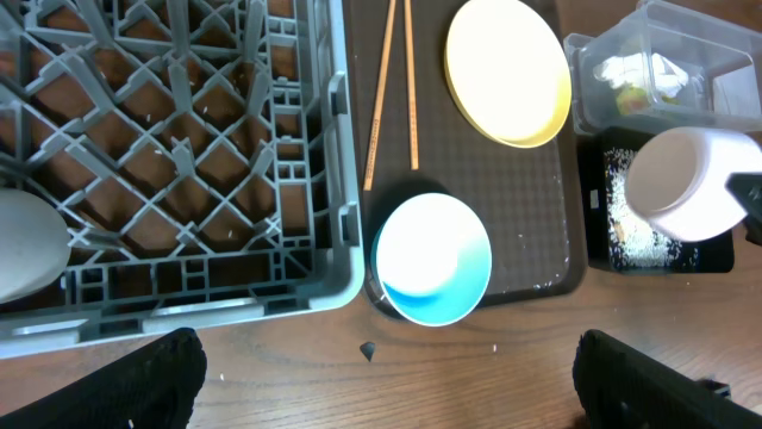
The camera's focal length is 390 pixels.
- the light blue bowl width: 11.2 cm
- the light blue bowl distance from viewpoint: 39.8 cm
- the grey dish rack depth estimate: 32.7 cm
